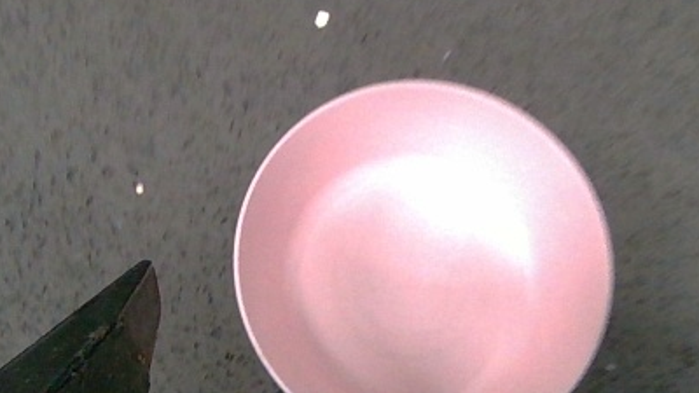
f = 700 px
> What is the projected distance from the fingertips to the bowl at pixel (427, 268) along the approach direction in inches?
The bowl: 4.9 in.
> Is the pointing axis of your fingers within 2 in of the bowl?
no
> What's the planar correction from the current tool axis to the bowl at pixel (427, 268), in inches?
Move 0.4 in to the right and 4.3 in down.
